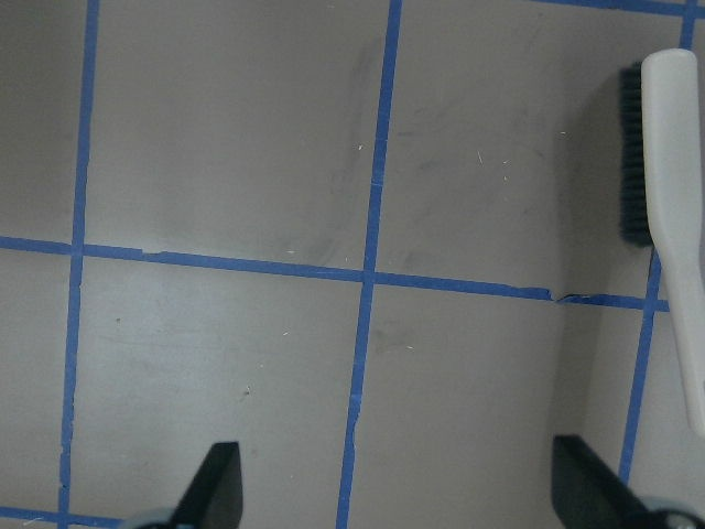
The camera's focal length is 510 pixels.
[request] Depth reading at the spot at pixel (x=158, y=227) in cm? Leave out the unit.
[reply] 42.4
[request] Compute the depth of the spot at pixel (x=159, y=107) in camera coordinates. In cm, please. Leave out the unit.
[reply] 41.5
[request] How far does the spot at pixel (x=205, y=308) lie from the point of view of this shot in cm? Leave out the unit.
[reply] 43.0
[request] I'm wondering how far the spot at pixel (x=159, y=107) is from the spot at pixel (x=588, y=492). In cm, please. Leave out the unit.
[reply] 40.7
